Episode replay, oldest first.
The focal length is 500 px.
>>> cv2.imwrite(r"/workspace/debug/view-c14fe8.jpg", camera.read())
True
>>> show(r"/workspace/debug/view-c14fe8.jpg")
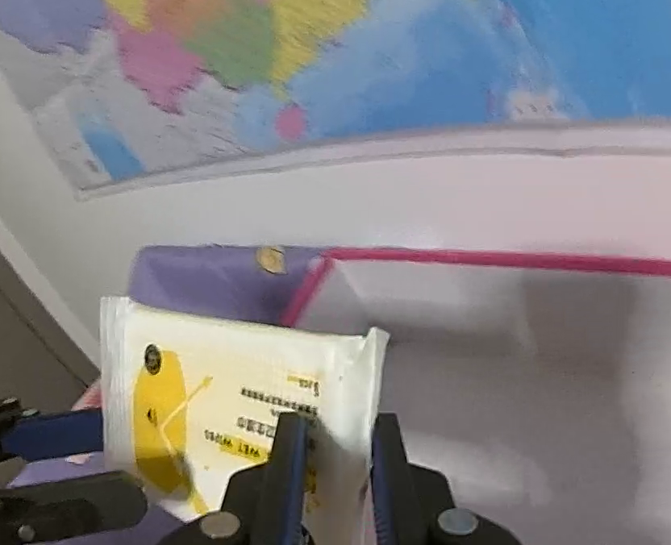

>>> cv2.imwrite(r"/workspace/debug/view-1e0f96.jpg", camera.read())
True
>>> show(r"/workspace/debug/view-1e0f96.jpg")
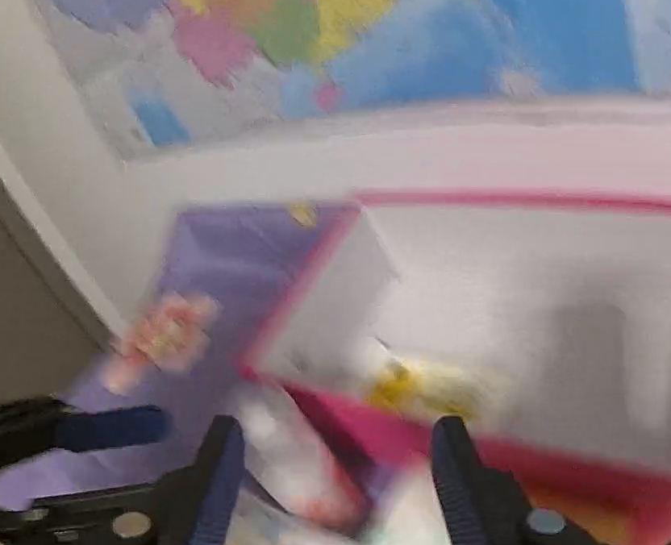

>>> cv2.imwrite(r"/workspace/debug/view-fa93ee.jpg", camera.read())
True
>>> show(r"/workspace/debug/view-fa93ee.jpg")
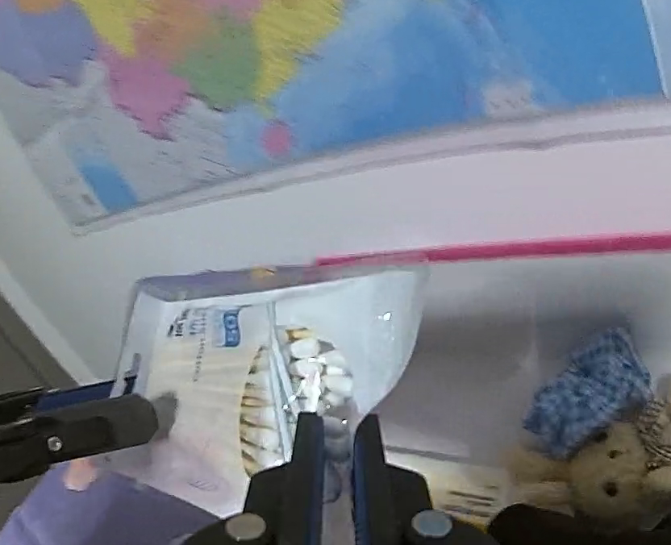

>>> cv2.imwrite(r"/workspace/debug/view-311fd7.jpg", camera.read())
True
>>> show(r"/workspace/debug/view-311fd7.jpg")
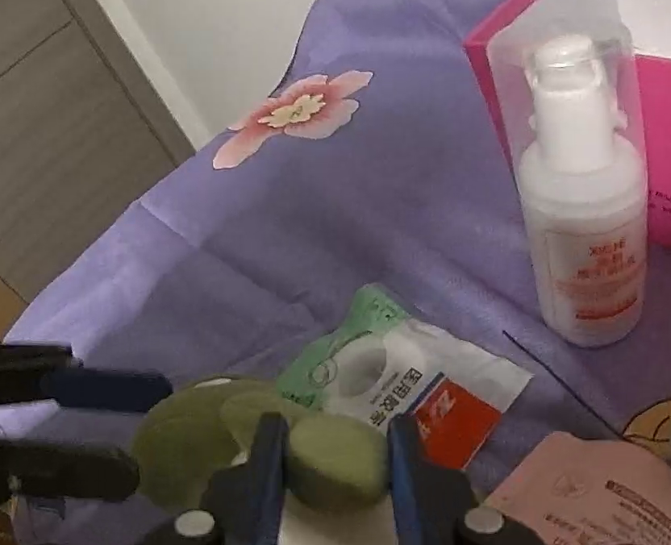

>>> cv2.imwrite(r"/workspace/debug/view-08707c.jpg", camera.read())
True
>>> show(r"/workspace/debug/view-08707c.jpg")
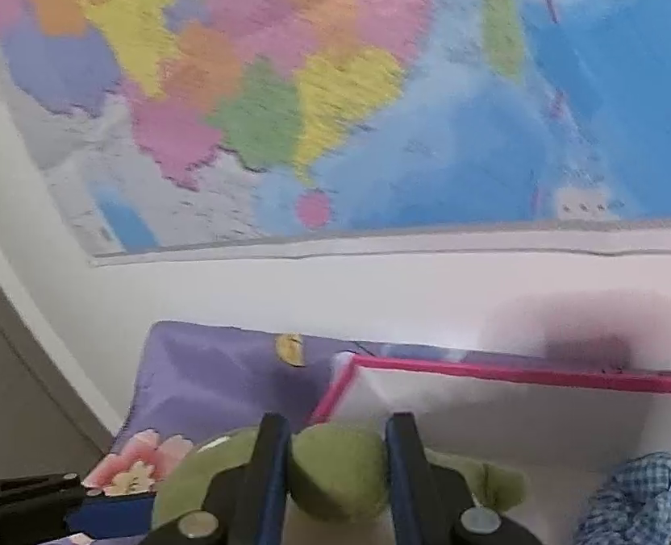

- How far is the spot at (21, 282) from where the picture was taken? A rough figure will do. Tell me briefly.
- Estimated at 1216 millimetres.
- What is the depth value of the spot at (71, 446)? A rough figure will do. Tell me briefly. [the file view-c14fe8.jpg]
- 174 millimetres from the camera.
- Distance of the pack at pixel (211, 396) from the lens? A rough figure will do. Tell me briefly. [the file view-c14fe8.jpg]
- 148 millimetres or so.
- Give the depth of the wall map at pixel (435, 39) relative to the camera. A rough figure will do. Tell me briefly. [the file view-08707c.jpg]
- I'd say 224 millimetres.
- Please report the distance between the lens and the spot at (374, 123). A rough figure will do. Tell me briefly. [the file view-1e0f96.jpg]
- About 433 millimetres from the camera.
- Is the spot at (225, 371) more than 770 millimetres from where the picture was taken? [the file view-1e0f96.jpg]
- no
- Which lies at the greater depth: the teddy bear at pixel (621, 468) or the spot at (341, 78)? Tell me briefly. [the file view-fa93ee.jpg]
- The spot at (341, 78) is the more distant one.
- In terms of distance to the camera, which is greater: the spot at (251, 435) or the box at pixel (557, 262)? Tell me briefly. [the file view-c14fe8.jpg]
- The box at pixel (557, 262) is the more distant one.
